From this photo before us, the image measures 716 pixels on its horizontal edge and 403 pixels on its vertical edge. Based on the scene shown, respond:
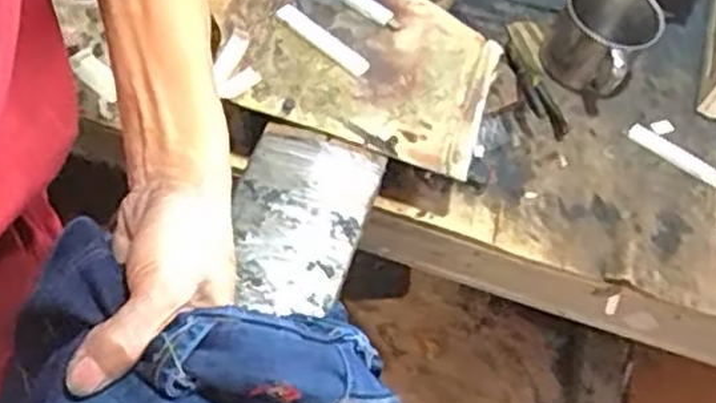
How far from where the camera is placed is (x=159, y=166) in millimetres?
421

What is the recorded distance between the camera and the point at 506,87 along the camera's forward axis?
29.28 inches

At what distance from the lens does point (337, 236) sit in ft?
1.945

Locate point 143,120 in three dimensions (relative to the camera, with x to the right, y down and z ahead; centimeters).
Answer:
(-11.5, -4.3, 42.9)

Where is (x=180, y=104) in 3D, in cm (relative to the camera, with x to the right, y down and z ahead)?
(-9.3, -5.0, 42.0)

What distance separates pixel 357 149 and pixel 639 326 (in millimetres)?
288

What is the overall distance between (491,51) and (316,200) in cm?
21.2

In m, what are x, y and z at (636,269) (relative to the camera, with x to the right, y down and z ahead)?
(0.213, 0.052, 0.681)

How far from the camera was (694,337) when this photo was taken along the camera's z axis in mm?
720

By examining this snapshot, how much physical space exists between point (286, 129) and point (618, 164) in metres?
0.296

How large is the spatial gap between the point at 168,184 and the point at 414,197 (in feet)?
1.006

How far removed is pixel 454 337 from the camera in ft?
4.892

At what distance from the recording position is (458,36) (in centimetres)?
70.0

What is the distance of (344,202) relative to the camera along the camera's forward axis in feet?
1.992

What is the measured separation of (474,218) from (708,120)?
0.826 feet

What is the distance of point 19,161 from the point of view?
413 millimetres

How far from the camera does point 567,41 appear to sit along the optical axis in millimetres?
778
